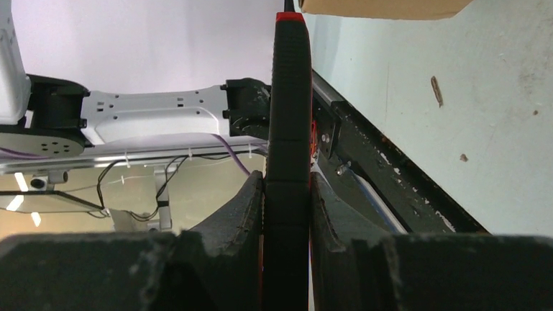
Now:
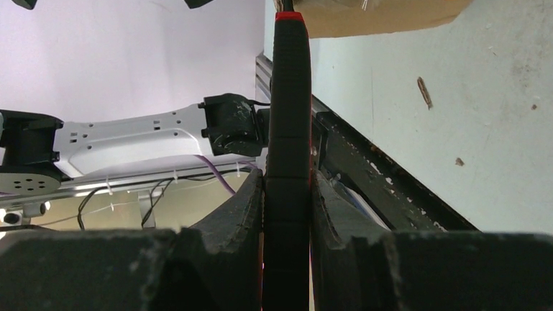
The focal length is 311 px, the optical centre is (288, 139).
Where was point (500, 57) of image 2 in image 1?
[510, 64]
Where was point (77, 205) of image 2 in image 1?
[96, 175]
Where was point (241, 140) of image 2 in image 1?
[258, 124]
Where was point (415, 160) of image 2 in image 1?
[423, 153]
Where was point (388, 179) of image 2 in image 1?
[396, 169]
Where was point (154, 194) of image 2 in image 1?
[169, 170]
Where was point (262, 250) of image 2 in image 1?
on the gripper
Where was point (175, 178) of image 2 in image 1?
[189, 155]
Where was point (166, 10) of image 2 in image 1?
out of view
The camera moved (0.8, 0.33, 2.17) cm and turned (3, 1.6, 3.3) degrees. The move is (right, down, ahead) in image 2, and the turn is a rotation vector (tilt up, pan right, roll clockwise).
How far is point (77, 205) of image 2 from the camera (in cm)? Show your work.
Same point in image 1: (96, 175)
Lens distortion: small
With the camera's turn undone = (96, 175) rotated by (-3, -1.6, -3.3) degrees = (85, 204)
Shift in x = 85 - 77 = 8 px, too small to triangulate
Depth ≈ 76.5 cm
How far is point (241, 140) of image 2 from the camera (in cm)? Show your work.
Same point in image 1: (258, 124)
Lens distortion: small
With the camera's turn undone = (258, 124) rotated by (-3, -1.6, -3.3) degrees = (249, 142)
Shift in x = 249 - 241 = 8 px, too small to triangulate
Depth ≈ 44.1 cm
